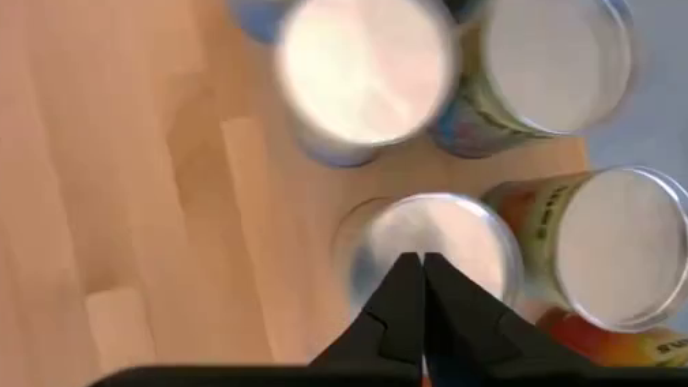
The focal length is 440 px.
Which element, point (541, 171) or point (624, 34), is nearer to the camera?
point (624, 34)

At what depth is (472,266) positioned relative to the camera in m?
0.167

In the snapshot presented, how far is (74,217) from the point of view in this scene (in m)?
0.387

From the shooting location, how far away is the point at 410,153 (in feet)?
0.868

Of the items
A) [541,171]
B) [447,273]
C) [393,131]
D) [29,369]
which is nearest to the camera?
[447,273]

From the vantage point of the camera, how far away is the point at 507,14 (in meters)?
0.173

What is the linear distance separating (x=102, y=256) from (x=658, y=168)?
152.0cm

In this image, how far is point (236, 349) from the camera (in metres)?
0.393

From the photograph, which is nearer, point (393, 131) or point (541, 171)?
point (393, 131)

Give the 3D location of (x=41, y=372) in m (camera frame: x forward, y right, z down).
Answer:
(0.379, -0.252, 0.150)

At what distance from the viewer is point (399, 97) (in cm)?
16.8

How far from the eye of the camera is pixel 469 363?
6.4 cm

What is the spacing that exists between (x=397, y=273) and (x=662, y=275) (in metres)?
0.145

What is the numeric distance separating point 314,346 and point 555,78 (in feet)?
1.022

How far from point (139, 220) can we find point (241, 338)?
13.5 centimetres

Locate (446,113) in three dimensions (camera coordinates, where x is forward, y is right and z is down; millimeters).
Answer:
(218, 51, -39)

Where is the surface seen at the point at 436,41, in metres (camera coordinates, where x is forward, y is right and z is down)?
(0.171, 0.036, -0.058)

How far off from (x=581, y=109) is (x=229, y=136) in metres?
0.300

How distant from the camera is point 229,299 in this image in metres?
0.394

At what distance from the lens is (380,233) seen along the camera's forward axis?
0.166 metres

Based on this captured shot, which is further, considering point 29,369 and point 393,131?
point 29,369

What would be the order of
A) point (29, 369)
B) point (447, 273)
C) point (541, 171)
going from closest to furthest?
1. point (447, 273)
2. point (541, 171)
3. point (29, 369)

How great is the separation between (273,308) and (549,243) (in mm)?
278
